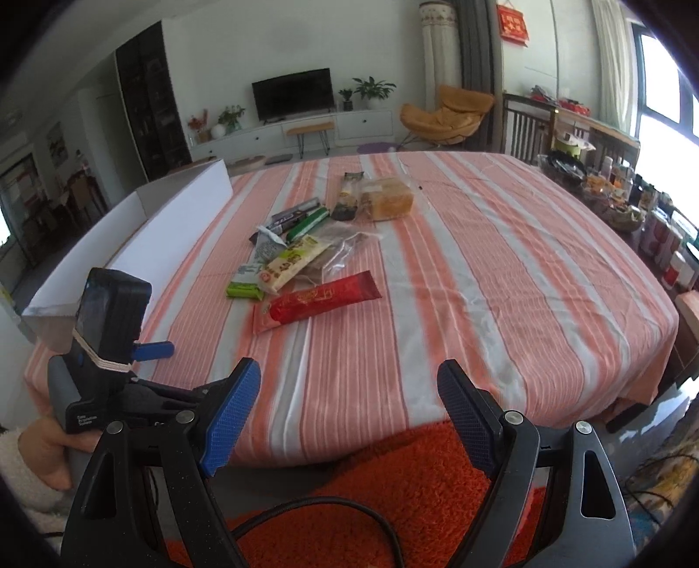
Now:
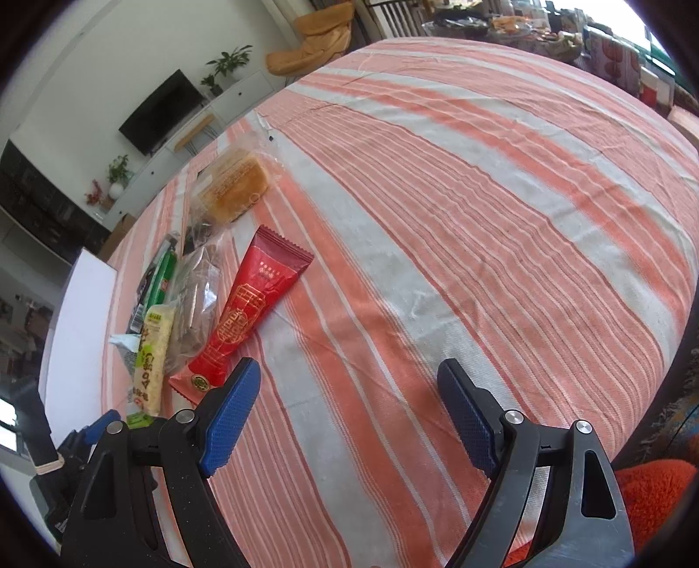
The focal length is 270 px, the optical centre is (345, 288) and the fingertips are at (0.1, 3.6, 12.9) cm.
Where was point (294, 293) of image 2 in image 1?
[414, 271]
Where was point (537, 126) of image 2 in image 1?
[564, 258]
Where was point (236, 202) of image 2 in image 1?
[389, 211]
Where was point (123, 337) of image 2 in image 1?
[270, 236]
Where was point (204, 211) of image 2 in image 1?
[372, 204]
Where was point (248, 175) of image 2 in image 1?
[405, 201]
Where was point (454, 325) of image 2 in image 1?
[487, 313]
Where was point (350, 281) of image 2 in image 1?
[446, 278]
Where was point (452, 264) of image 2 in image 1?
[494, 293]
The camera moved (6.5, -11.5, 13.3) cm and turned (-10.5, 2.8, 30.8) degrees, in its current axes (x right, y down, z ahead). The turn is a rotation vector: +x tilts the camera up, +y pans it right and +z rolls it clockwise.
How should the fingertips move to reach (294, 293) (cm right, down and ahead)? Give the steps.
Same point in image 1: (414, 271)
Lens distortion: small
With the camera's turn undone = (414, 271) rotated by (10.5, -2.8, -30.8) degrees = (371, 192)
Shift in y = 192 - 293 = -101 px
Pixels from centre = 192 - 288 = -96 px
Depth = (focal length * move down - pixels from centre * move ahead) / shift = (270 * (-11.5) - (-96) * 13.3) / (-101) = (-3105 - (-1276.8)) / (-101) = -1828.2 / (-101) = 18.1 cm
Right of the camera = (x - centre x) * depth / focal length = (294 - 345) * 18.1 / 270 = -3.4 cm
Down from the camera = (y - centre y) * depth / focal length = (293 - 288) * 18.1 / 270 = 0.3 cm
From the fingertips = (right, down, depth) - fingertips = (-3.4, 0.3, 18.1) - (0.1, 3.6, 12.9) = (-3.5, -3.3, 5.2) cm
Between the fingers? no
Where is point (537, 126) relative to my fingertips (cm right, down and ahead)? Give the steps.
Same point in image 1: (564, 258)
Lens distortion: too large to triangulate
Estimated depth ~ 15.6 cm
Right of the camera ~ 16.5 cm
Down from the camera ~ -13.9 cm
From the fingertips = (right, down, depth) - fingertips = (16.5, -13.9, 15.6) - (0.1, 3.6, 12.9) = (16.4, -17.5, 2.7) cm
Between the fingers? no
